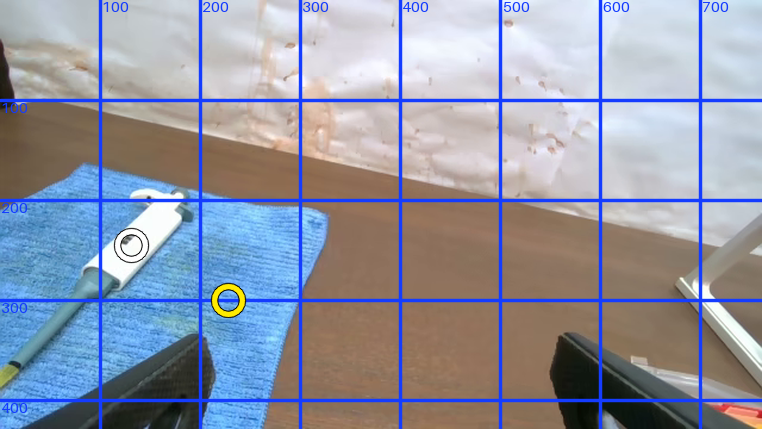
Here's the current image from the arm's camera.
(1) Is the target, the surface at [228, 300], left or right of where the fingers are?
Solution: left
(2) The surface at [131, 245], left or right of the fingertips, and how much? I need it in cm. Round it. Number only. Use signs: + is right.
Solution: -22
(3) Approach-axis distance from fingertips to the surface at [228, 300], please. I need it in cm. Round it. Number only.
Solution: 18
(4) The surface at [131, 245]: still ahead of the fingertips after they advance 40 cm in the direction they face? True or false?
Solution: false
